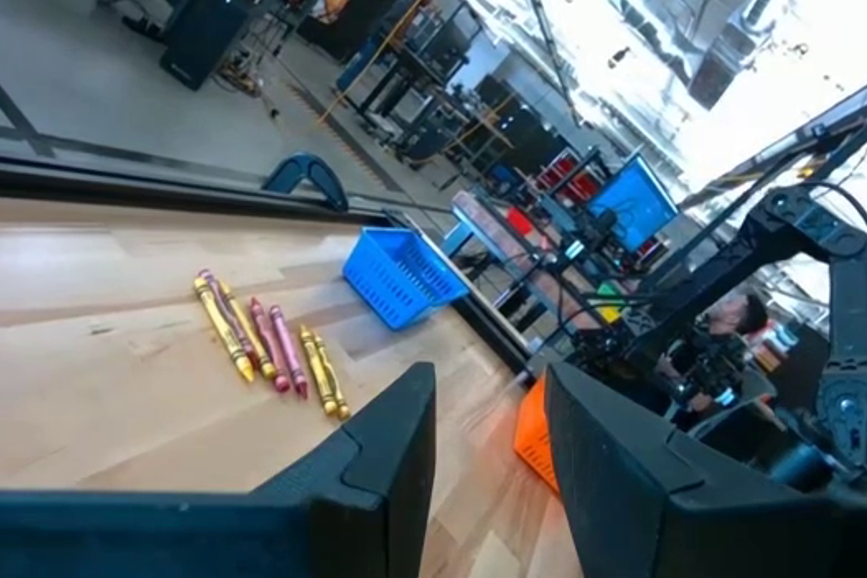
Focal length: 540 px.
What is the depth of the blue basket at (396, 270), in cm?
56.1
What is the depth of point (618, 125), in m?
4.274
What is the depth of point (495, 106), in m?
4.419
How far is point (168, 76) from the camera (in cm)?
296.9
